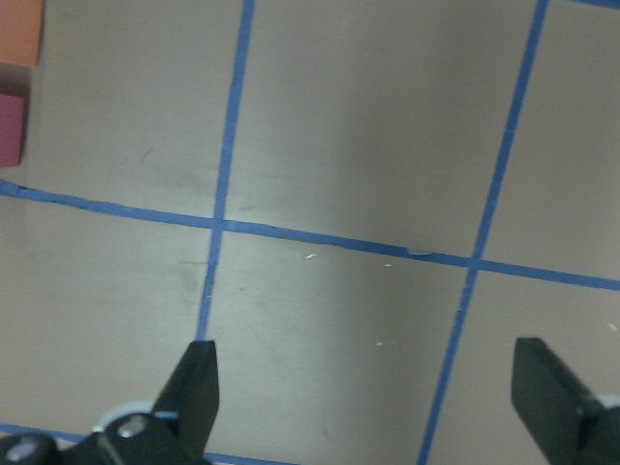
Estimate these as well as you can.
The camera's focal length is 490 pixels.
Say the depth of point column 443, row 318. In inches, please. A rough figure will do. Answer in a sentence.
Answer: Relative to the camera, point column 443, row 318 sits at a depth of 18 in.
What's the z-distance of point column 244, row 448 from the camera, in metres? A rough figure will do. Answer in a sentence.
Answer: The distance from the camera to point column 244, row 448 is 0.50 m.
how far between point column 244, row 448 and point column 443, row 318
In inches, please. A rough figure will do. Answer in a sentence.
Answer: The distance of point column 244, row 448 from point column 443, row 318 is about 9 in.
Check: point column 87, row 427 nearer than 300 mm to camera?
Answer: No.
